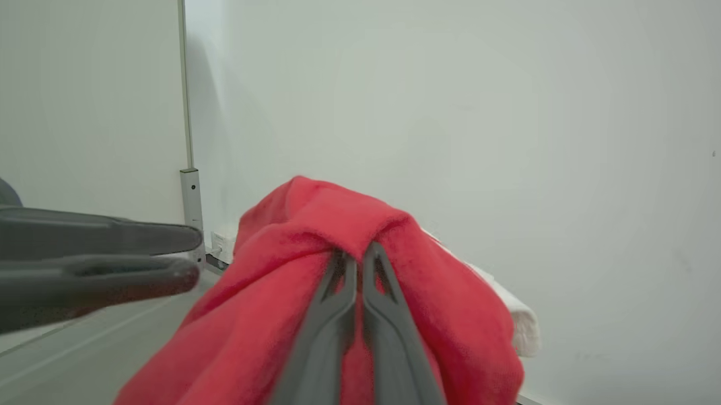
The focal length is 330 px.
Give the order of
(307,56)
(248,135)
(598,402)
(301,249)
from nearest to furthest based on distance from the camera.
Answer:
1. (301,249)
2. (598,402)
3. (307,56)
4. (248,135)

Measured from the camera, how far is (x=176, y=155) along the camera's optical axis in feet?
2.684

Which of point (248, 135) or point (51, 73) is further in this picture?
point (248, 135)

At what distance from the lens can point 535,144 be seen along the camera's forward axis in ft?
1.844

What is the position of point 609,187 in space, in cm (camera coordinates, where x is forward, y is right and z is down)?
(51.2, 39.5, -2.5)

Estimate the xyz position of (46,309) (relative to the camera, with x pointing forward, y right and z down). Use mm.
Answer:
(77, -78, 26)

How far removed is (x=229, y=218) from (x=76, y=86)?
1.810ft

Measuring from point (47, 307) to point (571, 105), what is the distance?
2.074ft

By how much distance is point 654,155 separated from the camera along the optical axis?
0.474 m

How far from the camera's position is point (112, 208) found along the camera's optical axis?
70.3cm

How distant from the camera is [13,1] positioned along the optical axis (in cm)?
45.3

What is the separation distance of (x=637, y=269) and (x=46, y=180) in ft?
3.401

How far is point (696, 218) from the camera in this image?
45.7 cm

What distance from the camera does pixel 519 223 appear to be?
599 millimetres

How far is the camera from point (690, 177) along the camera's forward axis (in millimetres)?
454

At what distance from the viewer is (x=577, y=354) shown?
1.910 ft

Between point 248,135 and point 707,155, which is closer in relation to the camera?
point 707,155

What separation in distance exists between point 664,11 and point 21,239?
68.4cm

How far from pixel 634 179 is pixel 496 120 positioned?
9.19 inches

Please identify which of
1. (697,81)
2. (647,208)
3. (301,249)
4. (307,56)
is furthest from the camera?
(307,56)

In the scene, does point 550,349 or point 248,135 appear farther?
point 248,135

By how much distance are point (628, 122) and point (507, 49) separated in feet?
0.717

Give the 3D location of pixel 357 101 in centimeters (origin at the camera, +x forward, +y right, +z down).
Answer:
(73.5, -1.0, -22.0)
